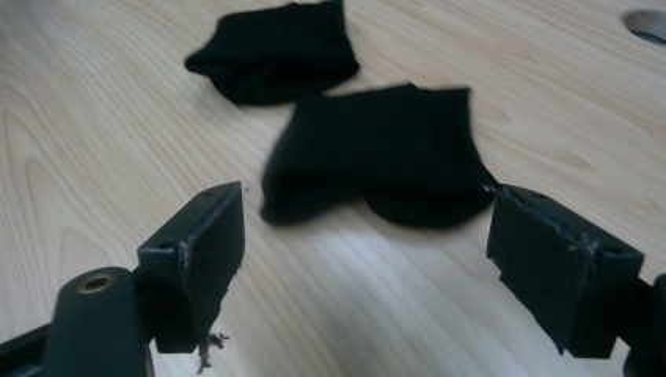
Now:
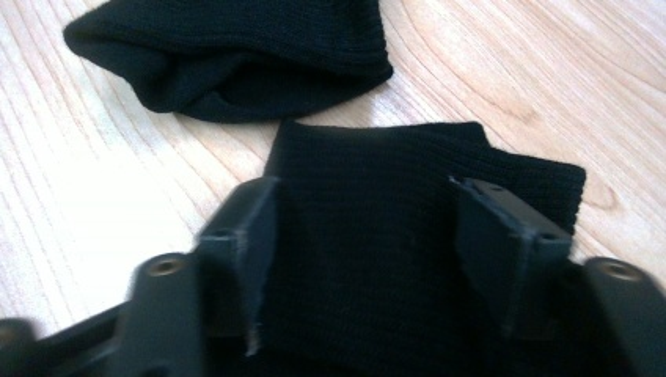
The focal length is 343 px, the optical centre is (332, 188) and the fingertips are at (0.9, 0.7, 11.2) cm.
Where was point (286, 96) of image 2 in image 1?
[302, 84]
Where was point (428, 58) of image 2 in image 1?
[381, 61]
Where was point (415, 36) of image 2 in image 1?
[371, 50]
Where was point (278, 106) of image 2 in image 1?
[299, 88]
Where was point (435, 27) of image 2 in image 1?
[383, 44]
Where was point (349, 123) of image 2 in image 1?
[340, 94]
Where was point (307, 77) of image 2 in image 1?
[311, 72]
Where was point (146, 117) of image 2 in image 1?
[221, 110]
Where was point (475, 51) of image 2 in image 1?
[409, 54]
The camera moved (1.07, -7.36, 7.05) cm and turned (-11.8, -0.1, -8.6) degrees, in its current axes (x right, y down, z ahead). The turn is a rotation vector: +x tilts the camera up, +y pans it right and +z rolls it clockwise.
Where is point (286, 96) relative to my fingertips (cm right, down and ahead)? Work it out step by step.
Match in image 1: (302, 84)
Lens distortion: small
With the camera's turn undone = (302, 84) rotated by (11.8, 0.1, 8.6) degrees = (323, -3)
Disparity in y = -3 − 96 = -99 px
Pixels from centre = -3 − 188 = -191 px
Depth = (focal length × move down − pixels from centre × move ahead) ÷ disparity = (343 × (-7.36) − (-191) × 7.05) ÷ (-99) = (-2524.48 − (-1346.55)) ÷ (-99) = -1177.93 ÷ (-99) = 11.9 cm
Right of the camera = (x − centre x) × depth ÷ focal length = (286 − 332) × 11.9 ÷ 343 = -1.6 cm
Down from the camera = (y − centre y) × depth ÷ focal length = (96 − 188) × 11.9 ÷ 343 = -3.2 cm
From the fingertips = (right, down, depth) − fingertips = (-1.6, -3.2, 11.9) − (0.9, 0.7, 11.2) = (-2.5, -3.9, 0.7) cm
Between the fingers? no
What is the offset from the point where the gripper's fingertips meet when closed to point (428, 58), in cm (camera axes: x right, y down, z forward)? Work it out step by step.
Match in image 1: (381, 61)
Lens distortion: small
With the camera's turn undone = (381, 61) rotated by (11.8, 0.1, 8.6) degrees = (413, -17)
Disparity in y = -17 − 58 = -75 px
Pixels from centre = -17 − 188 = -205 px
Depth = (focal length × move down − pixels from centre × move ahead) ÷ disparity = (343 × (-7.36) − (-205) × 7.05) ÷ (-75) = (-2524.48 − (-1445.25)) ÷ (-75) = -1079.23 ÷ (-75) = 14.4 cm
Right of the camera = (x − centre x) × depth ÷ focal length = (428 − 332) × 14.4 ÷ 343 = 4.0 cm
Down from the camera = (y − centre y) × depth ÷ focal length = (58 − 188) × 14.4 ÷ 343 = -5.5 cm
From the fingertips = (right, down, depth) − fingertips = (4.0, -5.5, 14.4) − (0.9, 0.7, 11.2) = (3.1, -6.2, 3.2) cm
Between the fingers? no
